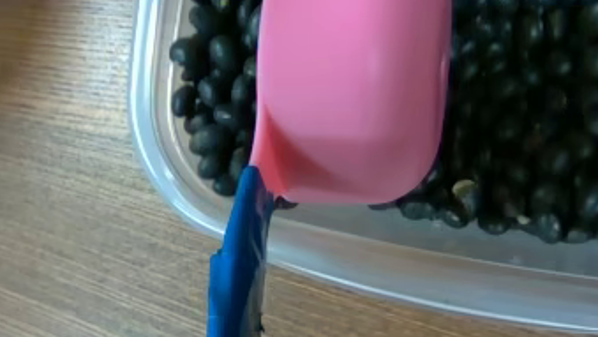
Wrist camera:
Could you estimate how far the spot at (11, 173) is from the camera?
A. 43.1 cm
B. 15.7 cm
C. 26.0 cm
C
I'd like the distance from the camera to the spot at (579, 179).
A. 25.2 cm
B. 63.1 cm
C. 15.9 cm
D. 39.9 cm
C
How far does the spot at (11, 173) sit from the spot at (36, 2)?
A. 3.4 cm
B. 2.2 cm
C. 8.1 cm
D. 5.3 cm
C
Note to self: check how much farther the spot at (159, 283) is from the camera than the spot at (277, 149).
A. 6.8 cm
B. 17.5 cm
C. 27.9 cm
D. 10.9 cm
D
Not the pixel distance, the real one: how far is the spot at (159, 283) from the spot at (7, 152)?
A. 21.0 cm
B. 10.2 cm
B
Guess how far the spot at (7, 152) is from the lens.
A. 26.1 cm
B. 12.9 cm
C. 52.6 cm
A
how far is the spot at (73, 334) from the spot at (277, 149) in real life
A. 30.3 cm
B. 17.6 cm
B
